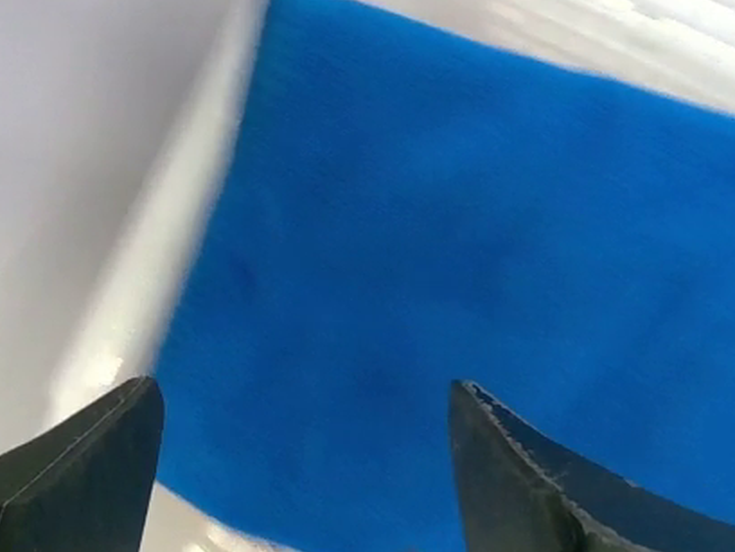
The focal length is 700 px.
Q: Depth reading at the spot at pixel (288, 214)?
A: 22.4 centimeters
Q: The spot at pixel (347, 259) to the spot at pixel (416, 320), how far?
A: 2.9 centimeters
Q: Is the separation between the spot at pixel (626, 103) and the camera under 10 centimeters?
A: no
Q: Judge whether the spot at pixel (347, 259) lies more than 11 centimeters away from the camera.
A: yes
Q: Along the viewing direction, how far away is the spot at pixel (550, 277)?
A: 21.9 centimeters
